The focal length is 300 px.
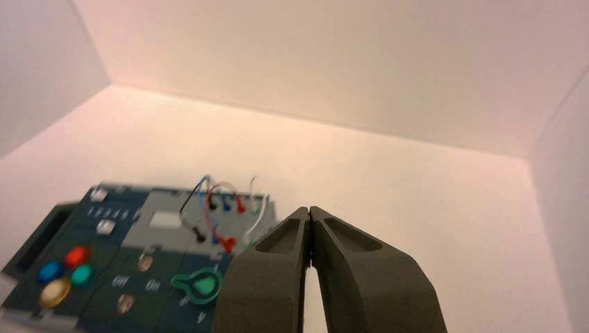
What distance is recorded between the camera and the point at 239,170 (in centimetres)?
62.4

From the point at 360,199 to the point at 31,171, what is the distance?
70.7cm

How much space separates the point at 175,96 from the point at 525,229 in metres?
0.85

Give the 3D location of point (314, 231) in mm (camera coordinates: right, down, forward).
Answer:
(9, 27, 121)

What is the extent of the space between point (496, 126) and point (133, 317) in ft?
2.28

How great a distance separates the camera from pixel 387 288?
0.231 feet

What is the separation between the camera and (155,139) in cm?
70.1

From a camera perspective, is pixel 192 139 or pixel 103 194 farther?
pixel 192 139

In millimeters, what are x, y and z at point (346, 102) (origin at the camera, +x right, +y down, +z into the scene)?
(120, -140, 662)

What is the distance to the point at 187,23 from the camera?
654 millimetres

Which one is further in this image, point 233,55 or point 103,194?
point 233,55

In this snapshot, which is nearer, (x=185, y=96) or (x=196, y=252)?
(x=196, y=252)

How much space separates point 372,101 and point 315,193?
0.24 metres

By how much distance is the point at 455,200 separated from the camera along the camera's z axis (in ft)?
1.81

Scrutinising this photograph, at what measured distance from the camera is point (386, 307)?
0.07 meters

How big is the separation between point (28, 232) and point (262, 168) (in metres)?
0.44

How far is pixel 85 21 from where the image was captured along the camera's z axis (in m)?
0.75

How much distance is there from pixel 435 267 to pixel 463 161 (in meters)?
0.27

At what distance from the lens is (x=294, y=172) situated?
24.24 inches

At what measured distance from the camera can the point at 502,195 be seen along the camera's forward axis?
0.56 m

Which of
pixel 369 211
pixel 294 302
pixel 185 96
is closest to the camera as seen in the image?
pixel 294 302

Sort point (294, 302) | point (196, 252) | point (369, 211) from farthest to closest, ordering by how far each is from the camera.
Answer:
1. point (369, 211)
2. point (196, 252)
3. point (294, 302)

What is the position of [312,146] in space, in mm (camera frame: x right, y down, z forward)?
(43, -42, 667)
